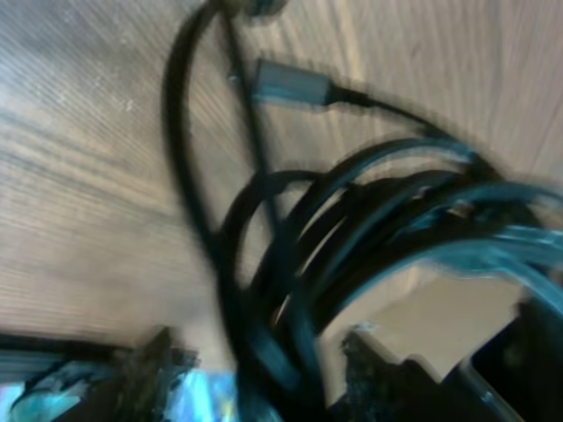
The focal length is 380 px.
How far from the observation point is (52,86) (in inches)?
7.02

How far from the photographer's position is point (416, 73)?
29.0 centimetres

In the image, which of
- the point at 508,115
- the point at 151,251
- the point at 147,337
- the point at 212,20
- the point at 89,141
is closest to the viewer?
the point at 212,20

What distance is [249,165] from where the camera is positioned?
0.29 metres

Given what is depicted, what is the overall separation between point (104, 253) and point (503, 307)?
81.6 centimetres

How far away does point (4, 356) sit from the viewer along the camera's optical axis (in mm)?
316

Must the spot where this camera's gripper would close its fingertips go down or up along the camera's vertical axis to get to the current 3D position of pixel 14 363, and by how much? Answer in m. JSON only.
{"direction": "down", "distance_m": 0.105}

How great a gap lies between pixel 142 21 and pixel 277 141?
0.422 ft

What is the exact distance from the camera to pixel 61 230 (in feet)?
0.84

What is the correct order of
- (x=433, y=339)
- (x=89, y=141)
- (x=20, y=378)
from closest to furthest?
(x=89, y=141)
(x=20, y=378)
(x=433, y=339)

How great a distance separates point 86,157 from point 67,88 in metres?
0.05

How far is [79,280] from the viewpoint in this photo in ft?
1.01

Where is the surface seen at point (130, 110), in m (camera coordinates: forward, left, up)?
(0.208, 0.084, 0.056)

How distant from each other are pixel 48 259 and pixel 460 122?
0.38 meters

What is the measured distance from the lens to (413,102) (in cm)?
31.7

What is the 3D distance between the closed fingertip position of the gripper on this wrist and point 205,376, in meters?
0.68

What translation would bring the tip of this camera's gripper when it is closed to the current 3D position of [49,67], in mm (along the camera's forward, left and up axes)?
(76, 102, 101)

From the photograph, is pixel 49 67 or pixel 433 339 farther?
pixel 433 339

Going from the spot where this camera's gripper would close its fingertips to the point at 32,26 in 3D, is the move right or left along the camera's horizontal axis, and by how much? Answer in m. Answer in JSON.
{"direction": "left", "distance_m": 0.101}

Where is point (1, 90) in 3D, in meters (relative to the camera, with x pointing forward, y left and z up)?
(0.170, 0.130, 0.056)

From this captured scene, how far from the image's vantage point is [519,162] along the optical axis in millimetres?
530

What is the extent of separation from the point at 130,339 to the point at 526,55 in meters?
0.49

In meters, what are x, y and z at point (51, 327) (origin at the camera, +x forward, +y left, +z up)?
(0.345, 0.216, -0.110)

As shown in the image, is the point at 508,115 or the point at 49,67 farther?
the point at 508,115

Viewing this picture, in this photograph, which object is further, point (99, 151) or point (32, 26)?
point (99, 151)

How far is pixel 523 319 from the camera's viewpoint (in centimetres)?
19.5

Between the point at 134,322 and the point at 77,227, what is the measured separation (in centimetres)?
18.9
